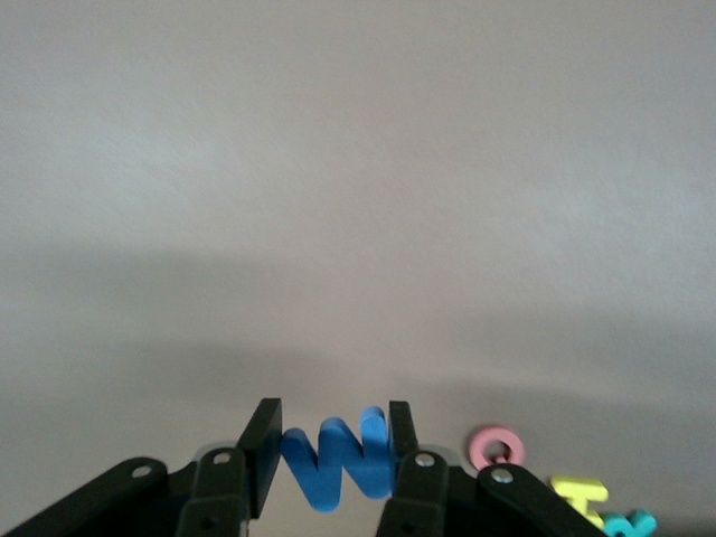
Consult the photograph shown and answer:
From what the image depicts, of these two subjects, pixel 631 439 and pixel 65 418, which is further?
pixel 65 418

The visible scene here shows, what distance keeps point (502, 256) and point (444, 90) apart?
0.357 feet

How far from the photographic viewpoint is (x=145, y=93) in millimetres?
276

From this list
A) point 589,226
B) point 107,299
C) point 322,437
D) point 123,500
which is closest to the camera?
point 123,500

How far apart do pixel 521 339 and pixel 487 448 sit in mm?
74

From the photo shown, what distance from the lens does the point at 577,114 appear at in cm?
26.1

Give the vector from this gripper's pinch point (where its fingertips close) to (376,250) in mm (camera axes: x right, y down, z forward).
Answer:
(20, -77, 110)

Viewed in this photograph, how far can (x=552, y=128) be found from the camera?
263mm

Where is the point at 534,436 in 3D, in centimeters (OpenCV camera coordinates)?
(11.1, 10.5, 27.7)

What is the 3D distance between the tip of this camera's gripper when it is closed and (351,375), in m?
0.12

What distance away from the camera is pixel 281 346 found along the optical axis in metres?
0.28

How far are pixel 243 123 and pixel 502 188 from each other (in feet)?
0.55

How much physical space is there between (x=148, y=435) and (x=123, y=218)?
0.15m

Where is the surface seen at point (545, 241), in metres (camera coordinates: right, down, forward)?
(0.114, -0.020, 0.268)

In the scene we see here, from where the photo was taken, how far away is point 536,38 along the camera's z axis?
260 millimetres

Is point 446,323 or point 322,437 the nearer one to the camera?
point 322,437

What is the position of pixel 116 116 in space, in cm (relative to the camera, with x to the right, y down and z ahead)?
(-15.8, -10.1, 27.8)

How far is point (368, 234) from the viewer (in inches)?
10.79

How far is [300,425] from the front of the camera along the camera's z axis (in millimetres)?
286

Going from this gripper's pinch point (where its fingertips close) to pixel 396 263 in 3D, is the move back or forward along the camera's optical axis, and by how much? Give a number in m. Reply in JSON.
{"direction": "forward", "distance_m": 0.110}

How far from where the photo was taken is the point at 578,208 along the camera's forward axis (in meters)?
0.27

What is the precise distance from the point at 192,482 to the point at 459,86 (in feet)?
0.82

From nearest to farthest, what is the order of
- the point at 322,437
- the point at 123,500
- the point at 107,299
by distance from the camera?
the point at 123,500 → the point at 322,437 → the point at 107,299

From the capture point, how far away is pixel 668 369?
0.27 m

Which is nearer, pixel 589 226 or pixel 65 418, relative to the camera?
pixel 589 226

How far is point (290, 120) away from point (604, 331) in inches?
9.34

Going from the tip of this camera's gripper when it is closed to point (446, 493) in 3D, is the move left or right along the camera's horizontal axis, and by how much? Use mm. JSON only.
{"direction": "right", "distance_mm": 31}
